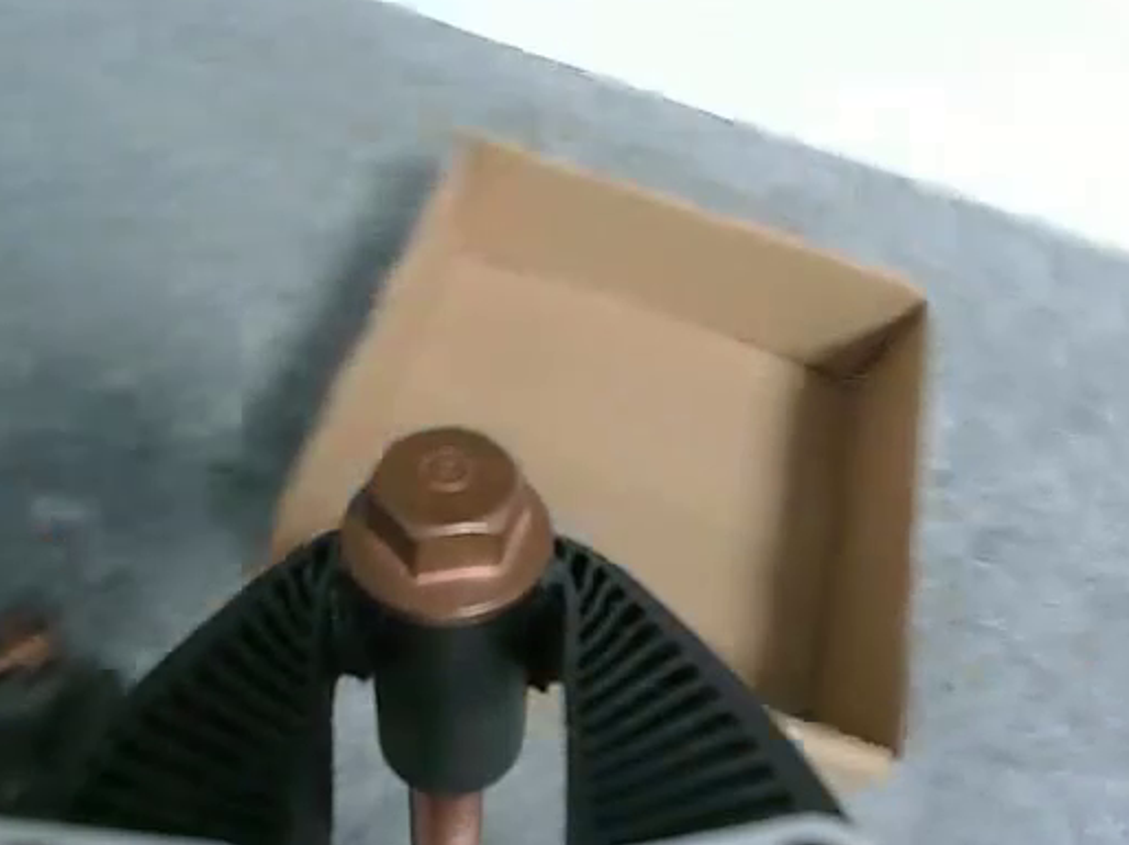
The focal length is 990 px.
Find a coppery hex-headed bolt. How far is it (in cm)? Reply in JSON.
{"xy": [446, 530], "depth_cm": 10.1}
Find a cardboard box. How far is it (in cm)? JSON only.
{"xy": [699, 380], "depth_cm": 33.1}
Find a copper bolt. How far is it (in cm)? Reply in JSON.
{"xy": [27, 648], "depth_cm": 24.9}
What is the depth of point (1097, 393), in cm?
35.8
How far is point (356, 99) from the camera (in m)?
0.38
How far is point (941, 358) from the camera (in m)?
0.36
